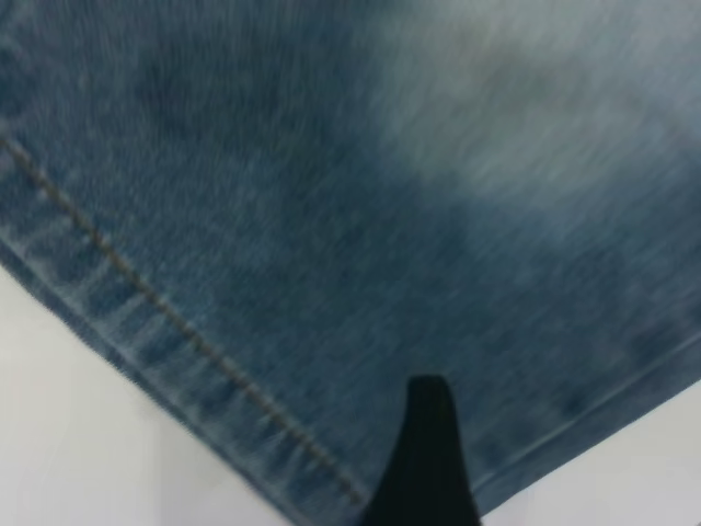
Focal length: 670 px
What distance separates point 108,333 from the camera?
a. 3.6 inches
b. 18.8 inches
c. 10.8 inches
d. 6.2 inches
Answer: d.
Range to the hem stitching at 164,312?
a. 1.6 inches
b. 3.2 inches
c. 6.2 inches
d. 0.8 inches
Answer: c.
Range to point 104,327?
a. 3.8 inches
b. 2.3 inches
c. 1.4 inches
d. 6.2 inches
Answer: d.
